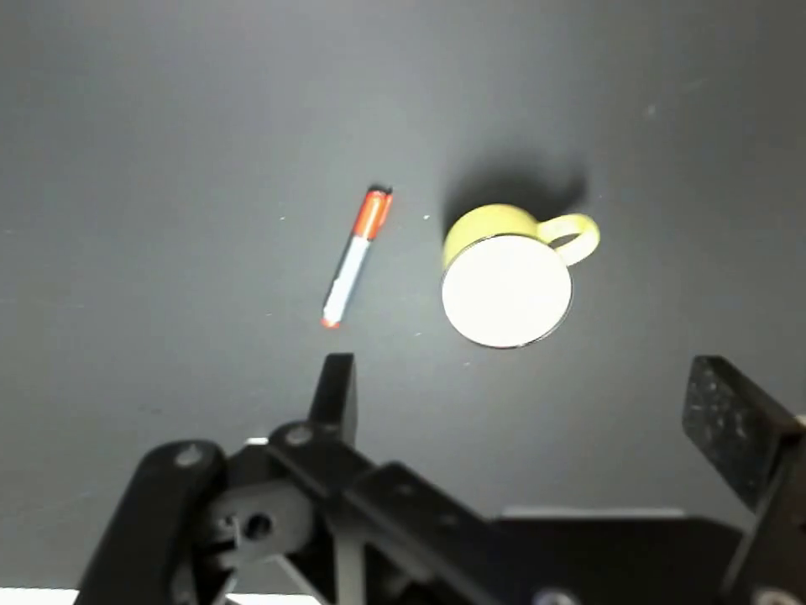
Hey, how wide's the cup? 0.095 meters
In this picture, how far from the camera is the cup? 0.454 meters
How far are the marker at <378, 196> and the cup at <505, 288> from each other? 0.132 meters
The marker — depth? 0.502 meters
